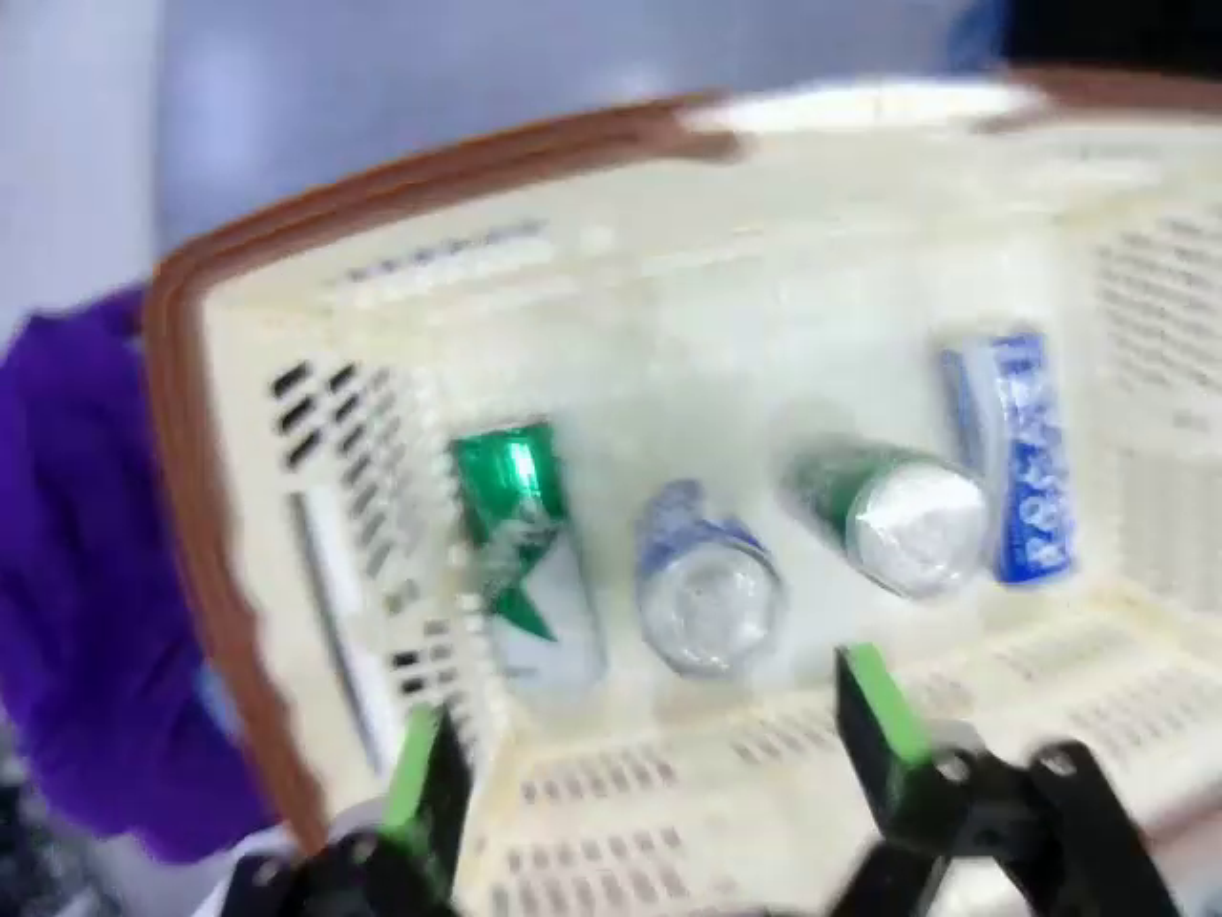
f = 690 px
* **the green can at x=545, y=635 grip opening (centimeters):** 5.3
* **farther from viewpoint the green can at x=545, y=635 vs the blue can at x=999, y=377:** green can
